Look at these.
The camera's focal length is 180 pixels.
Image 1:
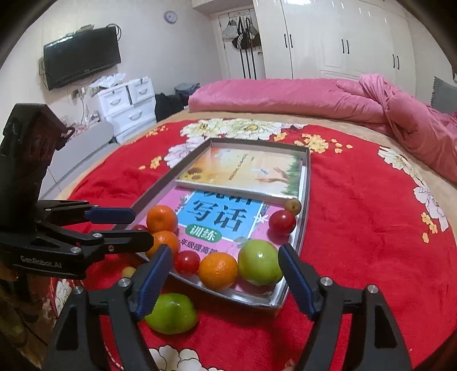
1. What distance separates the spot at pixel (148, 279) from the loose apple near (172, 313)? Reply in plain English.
The spot at pixel (148, 279) and the loose apple near (172, 313) sit about 3.2 inches from each other.
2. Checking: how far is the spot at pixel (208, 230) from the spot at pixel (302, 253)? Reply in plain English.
Measured point to point, the spot at pixel (208, 230) and the spot at pixel (302, 253) are 4.7 inches apart.
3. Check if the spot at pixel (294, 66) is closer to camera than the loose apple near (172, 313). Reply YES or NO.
NO.
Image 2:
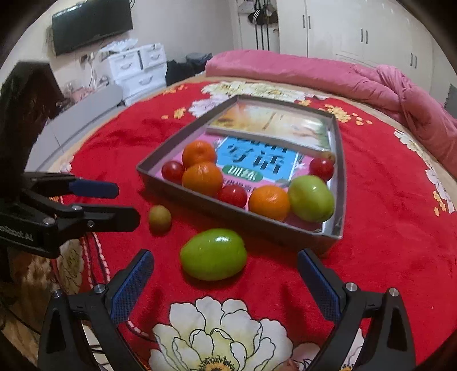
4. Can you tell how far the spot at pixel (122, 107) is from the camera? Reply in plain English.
The camera's distance to the spot at pixel (122, 107) comes out to 40.3 inches.
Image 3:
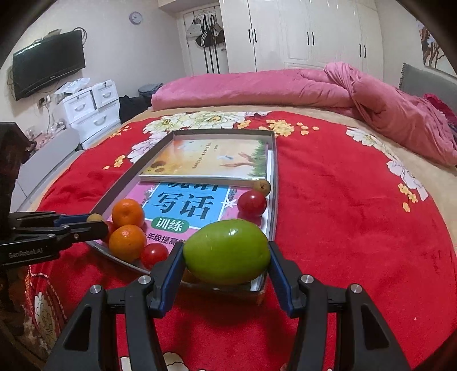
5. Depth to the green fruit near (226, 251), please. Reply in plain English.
The green fruit near (226, 251) has a depth from the camera of 3.8 inches.
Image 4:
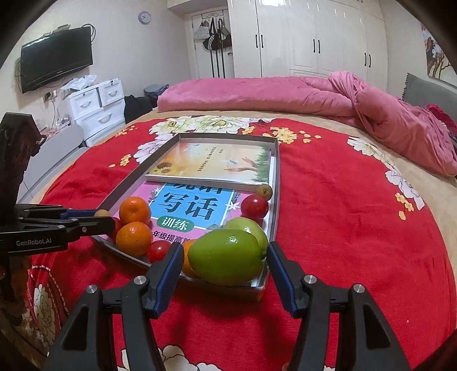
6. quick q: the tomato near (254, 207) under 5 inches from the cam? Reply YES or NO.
NO.
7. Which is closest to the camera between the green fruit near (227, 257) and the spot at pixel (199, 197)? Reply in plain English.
Between the spot at pixel (199, 197) and the green fruit near (227, 257), the nearer to the camera turns out to be the green fruit near (227, 257).
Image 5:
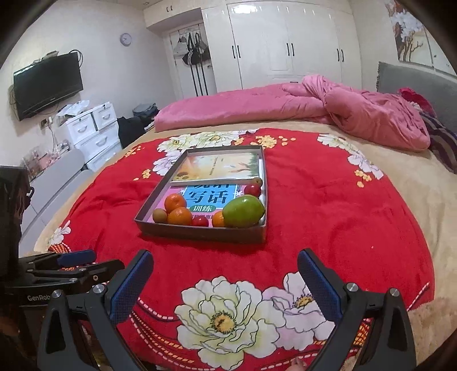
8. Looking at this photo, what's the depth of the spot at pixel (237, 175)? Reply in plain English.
Looking through the camera, the spot at pixel (237, 175) is about 15.2 inches away.
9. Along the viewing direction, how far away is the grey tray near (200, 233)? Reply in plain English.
The estimated depth of the grey tray near (200, 233) from the camera is 10.2 inches.
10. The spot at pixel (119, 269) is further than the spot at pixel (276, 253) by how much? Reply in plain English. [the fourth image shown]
From the viewpoint, the spot at pixel (119, 269) is farther than the spot at pixel (276, 253) by approximately 2.5 inches.
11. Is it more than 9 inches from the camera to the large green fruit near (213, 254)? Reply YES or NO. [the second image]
NO.
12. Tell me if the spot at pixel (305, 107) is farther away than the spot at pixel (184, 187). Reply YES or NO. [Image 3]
YES.
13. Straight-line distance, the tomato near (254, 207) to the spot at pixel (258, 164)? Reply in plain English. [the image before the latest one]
The actual distance between the tomato near (254, 207) and the spot at pixel (258, 164) is close to 4.8 inches.
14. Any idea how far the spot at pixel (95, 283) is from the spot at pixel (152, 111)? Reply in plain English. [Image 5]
Measured point to point, the spot at pixel (95, 283) and the spot at pixel (152, 111) are 96.2 inches apart.
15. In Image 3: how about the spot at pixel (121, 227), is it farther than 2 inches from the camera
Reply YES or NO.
YES.
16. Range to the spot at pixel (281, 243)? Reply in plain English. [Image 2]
Looking through the camera, the spot at pixel (281, 243) is about 5.8 inches away.
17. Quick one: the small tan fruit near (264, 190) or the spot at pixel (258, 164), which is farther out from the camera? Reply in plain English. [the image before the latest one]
Between the spot at pixel (258, 164) and the small tan fruit near (264, 190), the more distant from the lens is the spot at pixel (258, 164).
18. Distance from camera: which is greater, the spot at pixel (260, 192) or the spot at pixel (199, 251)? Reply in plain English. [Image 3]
Of the spot at pixel (260, 192) and the spot at pixel (199, 251), the one with the larger depth is the spot at pixel (260, 192).
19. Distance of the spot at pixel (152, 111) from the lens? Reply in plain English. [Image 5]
The distance from the camera to the spot at pixel (152, 111) is 78.5 inches.
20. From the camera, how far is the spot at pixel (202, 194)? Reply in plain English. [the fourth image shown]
The camera sees the spot at pixel (202, 194) at a depth of 9.8 inches.
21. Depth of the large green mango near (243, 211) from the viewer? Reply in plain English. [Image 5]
The distance between the lens and the large green mango near (243, 211) is 9.2 inches.
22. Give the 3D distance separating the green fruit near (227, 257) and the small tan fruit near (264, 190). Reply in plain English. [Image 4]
Going straight from the green fruit near (227, 257) to the small tan fruit near (264, 190) covers 5.2 inches.
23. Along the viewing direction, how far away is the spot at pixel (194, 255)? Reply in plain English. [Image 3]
Relative to the camera, the spot at pixel (194, 255) sits at a depth of 4.0 inches.
